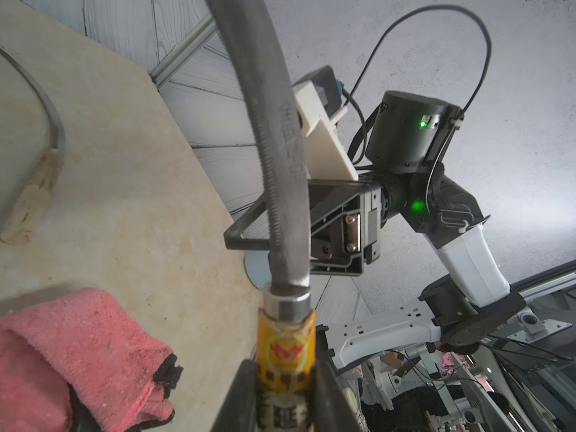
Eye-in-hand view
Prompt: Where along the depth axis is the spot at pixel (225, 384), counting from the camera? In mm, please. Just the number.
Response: 387

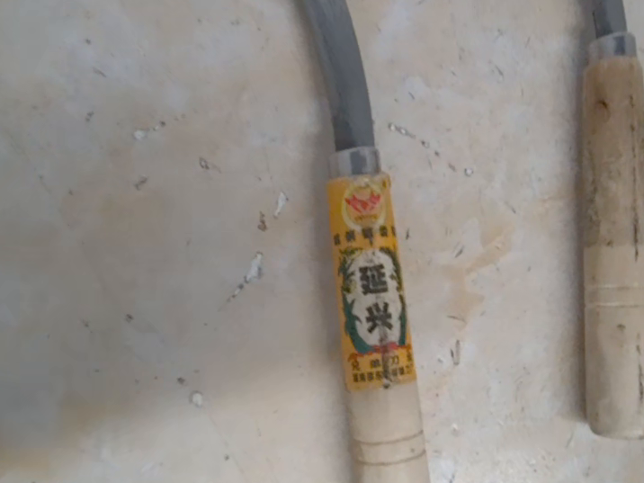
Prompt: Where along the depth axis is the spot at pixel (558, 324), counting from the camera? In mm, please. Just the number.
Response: 220

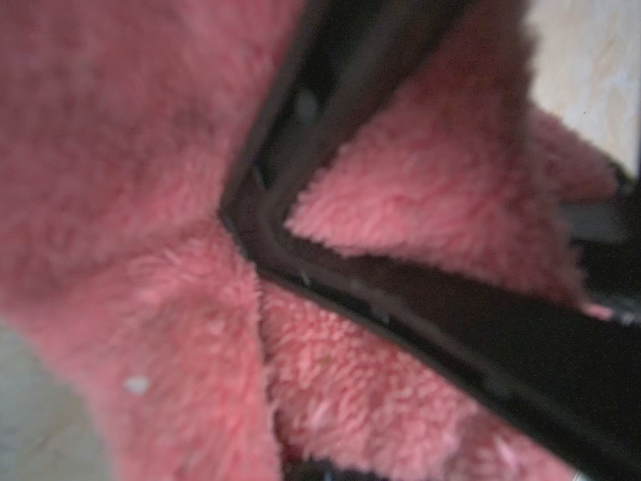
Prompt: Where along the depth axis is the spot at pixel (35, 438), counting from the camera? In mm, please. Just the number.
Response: 65

